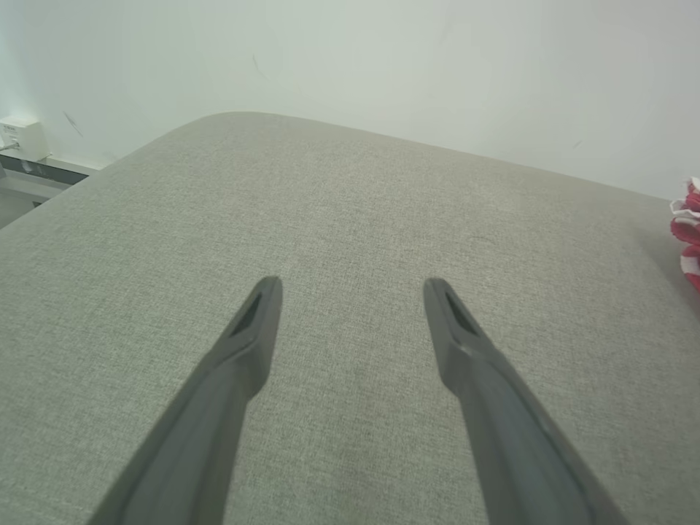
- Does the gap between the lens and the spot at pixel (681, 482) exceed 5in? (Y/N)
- Y.
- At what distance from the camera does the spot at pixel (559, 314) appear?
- I'd say 236mm.
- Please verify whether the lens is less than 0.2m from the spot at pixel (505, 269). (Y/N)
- N.
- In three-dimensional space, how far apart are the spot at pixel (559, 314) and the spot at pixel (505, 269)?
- Just about 47mm.
